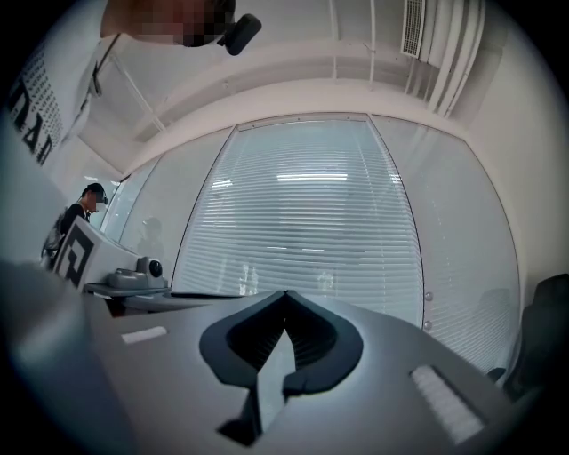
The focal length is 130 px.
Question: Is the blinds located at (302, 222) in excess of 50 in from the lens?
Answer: no

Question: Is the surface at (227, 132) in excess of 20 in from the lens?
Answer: yes

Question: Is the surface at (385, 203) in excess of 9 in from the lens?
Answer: yes

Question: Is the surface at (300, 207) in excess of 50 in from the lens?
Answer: no

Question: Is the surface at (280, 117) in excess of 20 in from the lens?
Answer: yes

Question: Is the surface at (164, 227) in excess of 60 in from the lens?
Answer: no

